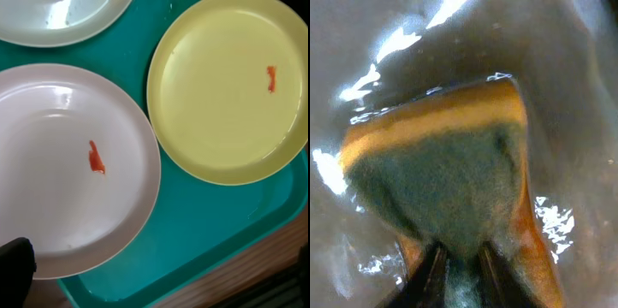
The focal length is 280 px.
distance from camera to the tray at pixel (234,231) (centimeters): 33.0
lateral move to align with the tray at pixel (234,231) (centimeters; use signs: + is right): 8.2
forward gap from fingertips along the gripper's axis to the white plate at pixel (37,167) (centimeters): 14.7
